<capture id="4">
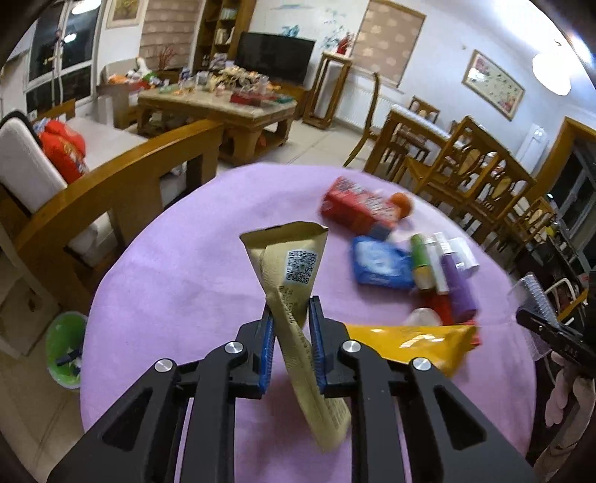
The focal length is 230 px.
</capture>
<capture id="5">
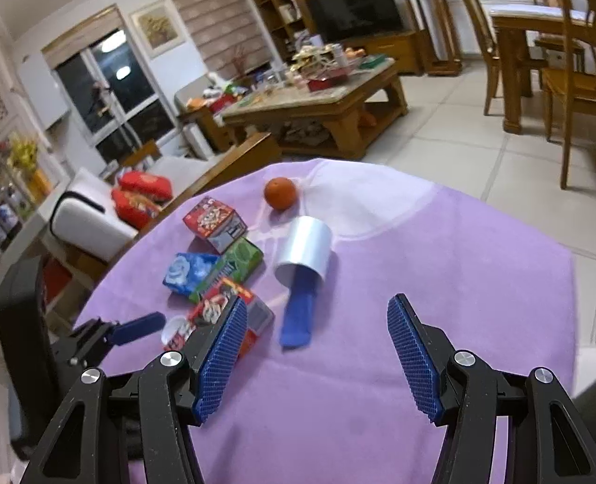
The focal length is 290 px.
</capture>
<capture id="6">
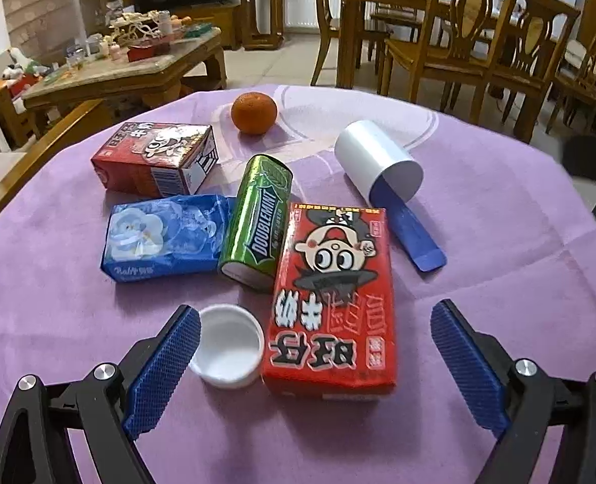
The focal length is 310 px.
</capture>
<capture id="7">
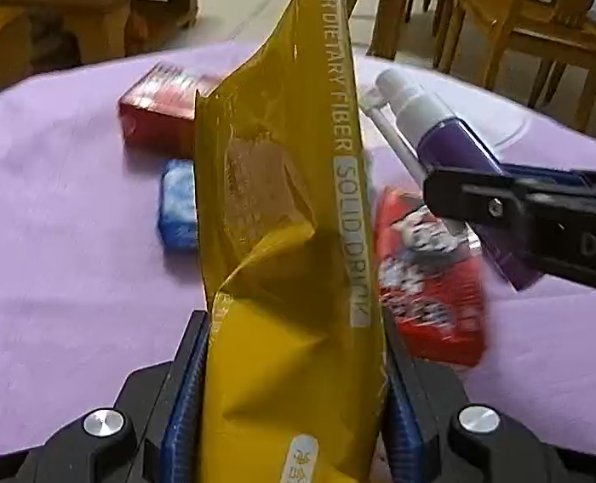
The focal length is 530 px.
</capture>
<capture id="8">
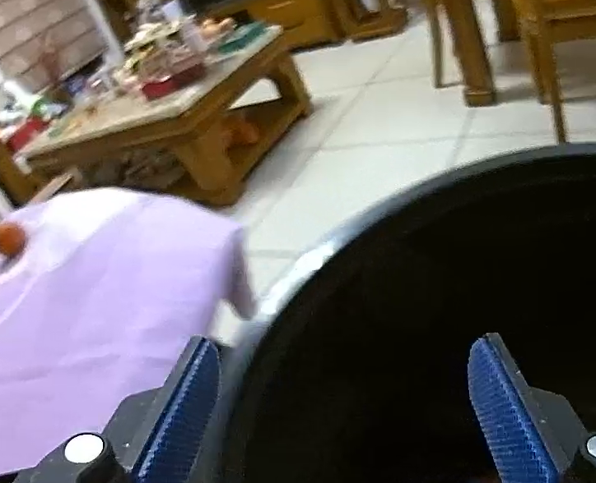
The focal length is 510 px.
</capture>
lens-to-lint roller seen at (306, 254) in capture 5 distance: 0.2 m
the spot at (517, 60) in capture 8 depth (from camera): 2.1 m
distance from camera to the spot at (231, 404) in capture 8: 0.2 m
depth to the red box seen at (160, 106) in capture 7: 0.3 m
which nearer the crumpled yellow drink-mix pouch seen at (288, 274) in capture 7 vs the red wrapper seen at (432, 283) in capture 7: The crumpled yellow drink-mix pouch
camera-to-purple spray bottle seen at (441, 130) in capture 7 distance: 0.2 m
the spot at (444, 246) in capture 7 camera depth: 0.2 m
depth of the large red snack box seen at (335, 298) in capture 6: 0.1 m
